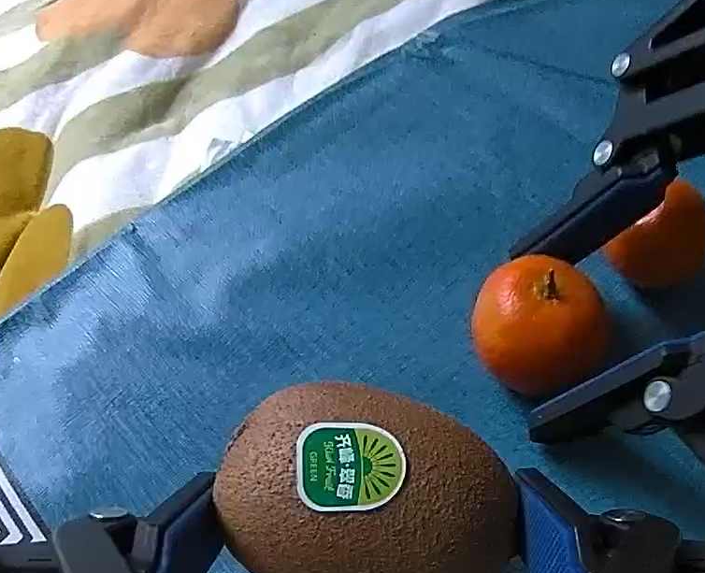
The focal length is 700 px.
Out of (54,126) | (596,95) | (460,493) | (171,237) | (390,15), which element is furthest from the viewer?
(390,15)

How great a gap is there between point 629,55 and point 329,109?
0.128 metres

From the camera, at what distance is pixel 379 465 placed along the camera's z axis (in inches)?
5.00

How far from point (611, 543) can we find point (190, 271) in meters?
0.166

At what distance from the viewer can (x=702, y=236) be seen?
201mm

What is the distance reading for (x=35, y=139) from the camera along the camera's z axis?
558 mm

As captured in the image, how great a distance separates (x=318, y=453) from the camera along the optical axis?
128mm

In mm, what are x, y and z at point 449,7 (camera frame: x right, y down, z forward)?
(92, -272, 636)

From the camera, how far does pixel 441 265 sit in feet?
0.737

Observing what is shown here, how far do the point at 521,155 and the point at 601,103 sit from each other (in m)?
0.053

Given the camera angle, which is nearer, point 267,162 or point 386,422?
point 386,422

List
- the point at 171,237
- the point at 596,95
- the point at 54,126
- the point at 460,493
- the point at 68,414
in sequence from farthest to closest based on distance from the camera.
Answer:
the point at 54,126
the point at 596,95
the point at 171,237
the point at 68,414
the point at 460,493

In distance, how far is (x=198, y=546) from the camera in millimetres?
122

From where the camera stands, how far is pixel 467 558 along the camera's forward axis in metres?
0.124

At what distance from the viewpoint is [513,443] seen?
18.7cm

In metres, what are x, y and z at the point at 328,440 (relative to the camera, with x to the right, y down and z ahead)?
(-0.005, 0.029, 0.130)

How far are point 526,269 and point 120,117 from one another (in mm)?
481

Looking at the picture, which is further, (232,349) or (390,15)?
(390,15)

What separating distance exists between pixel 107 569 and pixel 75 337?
14.3 cm

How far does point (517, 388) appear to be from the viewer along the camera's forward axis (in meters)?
0.188

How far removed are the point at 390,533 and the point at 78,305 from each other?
14.6 cm

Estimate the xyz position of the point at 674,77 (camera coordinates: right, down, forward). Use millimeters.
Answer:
(86, -58, 169)

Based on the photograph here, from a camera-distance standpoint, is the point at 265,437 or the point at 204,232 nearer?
the point at 265,437
